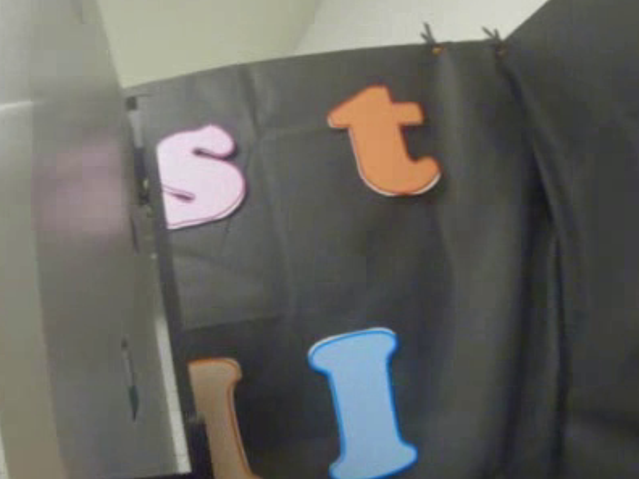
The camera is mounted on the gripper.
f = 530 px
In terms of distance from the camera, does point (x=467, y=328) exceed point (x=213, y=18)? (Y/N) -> N.
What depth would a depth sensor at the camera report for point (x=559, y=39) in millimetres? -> 934 mm.
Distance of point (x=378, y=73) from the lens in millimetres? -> 1103 mm.
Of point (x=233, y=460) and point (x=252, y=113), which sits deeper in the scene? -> Point (x=252, y=113).
